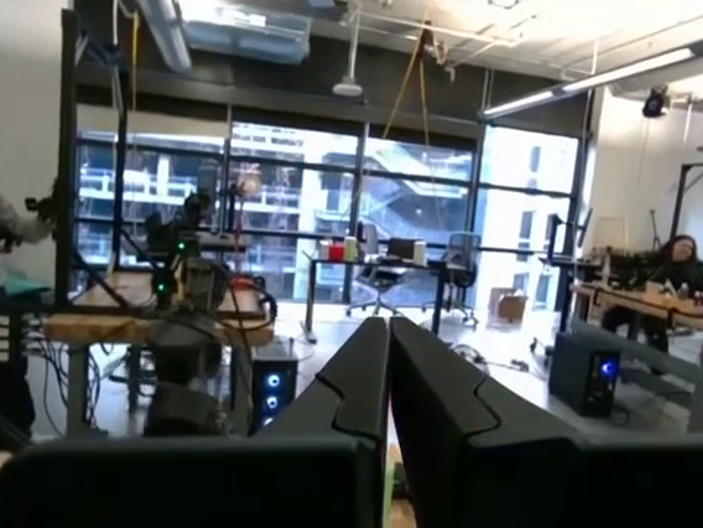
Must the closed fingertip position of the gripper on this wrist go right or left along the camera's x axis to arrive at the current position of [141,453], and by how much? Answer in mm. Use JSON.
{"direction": "left", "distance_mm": 26}

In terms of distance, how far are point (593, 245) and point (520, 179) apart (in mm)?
2022

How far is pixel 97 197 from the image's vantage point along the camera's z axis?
4.142 meters

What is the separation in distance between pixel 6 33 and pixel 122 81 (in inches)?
20.29

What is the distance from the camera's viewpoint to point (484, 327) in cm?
522.9

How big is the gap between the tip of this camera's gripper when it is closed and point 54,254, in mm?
2037

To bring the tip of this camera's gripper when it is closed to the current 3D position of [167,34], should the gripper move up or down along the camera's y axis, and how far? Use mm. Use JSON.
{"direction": "up", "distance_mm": 2036}

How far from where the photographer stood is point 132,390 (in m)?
2.671

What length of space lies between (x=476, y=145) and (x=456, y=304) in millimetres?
1810

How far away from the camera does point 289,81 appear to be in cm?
495.6

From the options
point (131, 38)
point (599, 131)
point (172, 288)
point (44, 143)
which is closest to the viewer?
point (172, 288)

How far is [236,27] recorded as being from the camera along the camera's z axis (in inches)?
177.96

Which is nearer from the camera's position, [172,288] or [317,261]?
[172,288]

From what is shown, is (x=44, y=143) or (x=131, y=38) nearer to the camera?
(x=44, y=143)

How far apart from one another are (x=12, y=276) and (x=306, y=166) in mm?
3538

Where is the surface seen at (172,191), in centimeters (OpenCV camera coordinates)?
(-181.4, -73.4, 480.2)

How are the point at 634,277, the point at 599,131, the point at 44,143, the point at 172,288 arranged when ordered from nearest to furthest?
the point at 172,288, the point at 44,143, the point at 634,277, the point at 599,131

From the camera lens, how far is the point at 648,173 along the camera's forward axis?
17.549 ft

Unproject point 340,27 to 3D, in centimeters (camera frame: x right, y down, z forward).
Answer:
(-11.2, -242.0, 483.0)

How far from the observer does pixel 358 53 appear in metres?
5.085

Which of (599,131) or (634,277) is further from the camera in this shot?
(599,131)

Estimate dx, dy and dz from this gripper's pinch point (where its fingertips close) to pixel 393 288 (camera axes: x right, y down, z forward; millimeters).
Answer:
(460, 253, 5285)

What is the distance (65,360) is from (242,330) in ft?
2.203

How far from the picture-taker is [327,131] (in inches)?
199.70

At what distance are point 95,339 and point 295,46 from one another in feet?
12.884

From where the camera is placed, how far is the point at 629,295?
332.3cm

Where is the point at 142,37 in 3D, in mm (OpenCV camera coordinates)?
(-2095, -2272, 4723)
